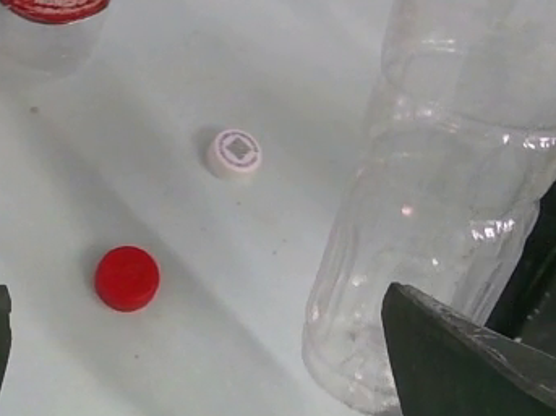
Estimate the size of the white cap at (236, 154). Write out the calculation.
True span ≈ 3.1 cm
Edge pixels: (208, 154), (261, 154)
Span in pixels = 261 − 208 = 53 px
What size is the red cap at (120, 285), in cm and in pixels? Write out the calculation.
True span ≈ 3.2 cm
Edge pixels: (104, 301), (150, 256)
Span in pixels = √((150 − 104)² + (301 − 256)²) = 64 px
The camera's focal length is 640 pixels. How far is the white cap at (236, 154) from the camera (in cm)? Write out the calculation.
Distance from the camera = focal length × true span / span in pixels = 640 × 3.1 / 53 = 37.4 cm
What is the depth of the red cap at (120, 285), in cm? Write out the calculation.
Distance from the camera = focal length × true span / span in pixels = 640 × 3.2 / 64 = 32.0 cm
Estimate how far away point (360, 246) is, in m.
0.20
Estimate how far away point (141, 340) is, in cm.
30.8
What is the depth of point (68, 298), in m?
0.31
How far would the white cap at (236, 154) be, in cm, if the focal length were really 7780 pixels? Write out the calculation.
Distance from the camera = focal length × true span / span in pixels = 7780 × 3.1 / 53 = 455.1 cm
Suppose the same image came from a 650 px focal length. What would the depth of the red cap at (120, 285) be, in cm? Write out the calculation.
Distance from the camera = focal length × true span / span in pixels = 650 × 3.2 / 64 = 32.5 cm
